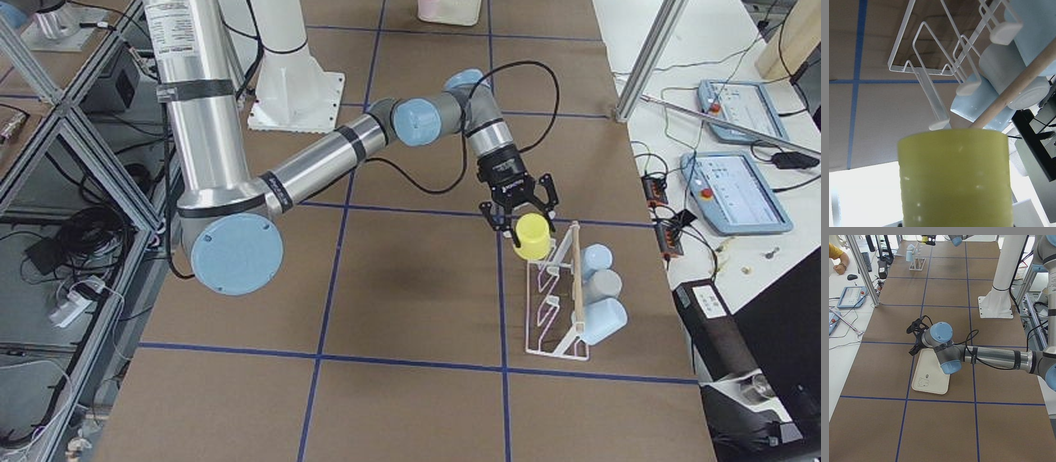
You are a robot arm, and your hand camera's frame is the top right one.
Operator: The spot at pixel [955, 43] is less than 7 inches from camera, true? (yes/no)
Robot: No.
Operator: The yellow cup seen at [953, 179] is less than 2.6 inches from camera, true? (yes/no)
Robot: No.
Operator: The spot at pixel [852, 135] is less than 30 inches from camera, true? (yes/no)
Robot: Yes.
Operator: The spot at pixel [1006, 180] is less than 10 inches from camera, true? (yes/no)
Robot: Yes.
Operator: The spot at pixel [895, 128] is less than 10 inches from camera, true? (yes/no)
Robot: No.
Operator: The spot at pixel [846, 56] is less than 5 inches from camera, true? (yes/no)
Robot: No.
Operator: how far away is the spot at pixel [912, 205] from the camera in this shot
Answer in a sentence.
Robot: I'd estimate 5 inches.
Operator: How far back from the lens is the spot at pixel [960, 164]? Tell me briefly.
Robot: Somewhere near 5 inches.
